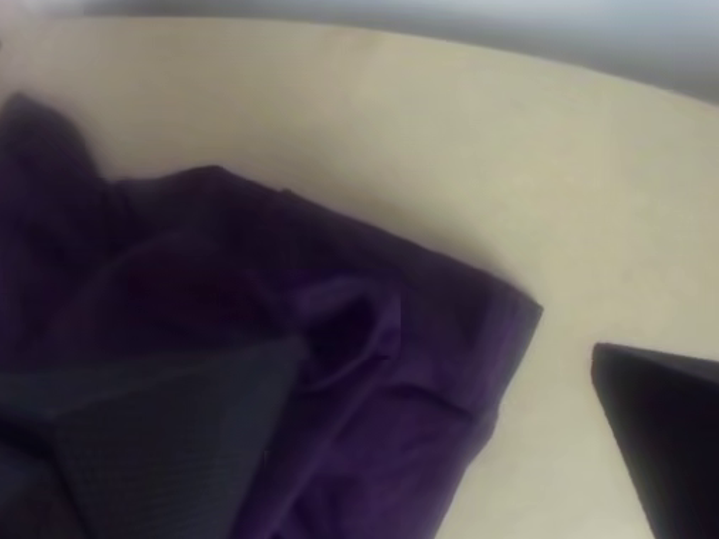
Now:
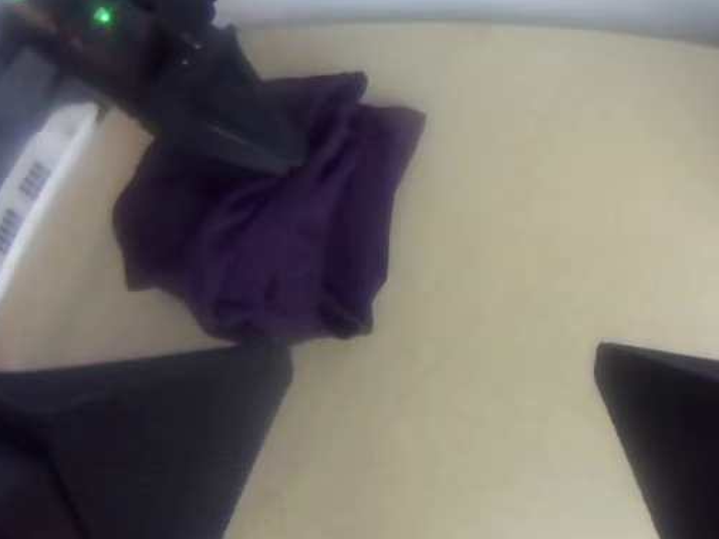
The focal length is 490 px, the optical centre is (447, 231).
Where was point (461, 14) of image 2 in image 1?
[359, 1]
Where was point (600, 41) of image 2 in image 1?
[554, 80]
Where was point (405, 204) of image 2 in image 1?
hidden
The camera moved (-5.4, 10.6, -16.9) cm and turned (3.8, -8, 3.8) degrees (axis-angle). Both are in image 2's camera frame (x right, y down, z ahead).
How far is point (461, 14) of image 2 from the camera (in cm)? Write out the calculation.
Match in image 1: (359, 1)
Lens distortion: too large to triangulate
Depth ≈ 61.1 cm
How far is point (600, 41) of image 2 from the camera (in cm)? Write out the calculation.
Match in image 1: (554, 80)
Lens distortion: too large to triangulate
Depth ≈ 41.6 cm
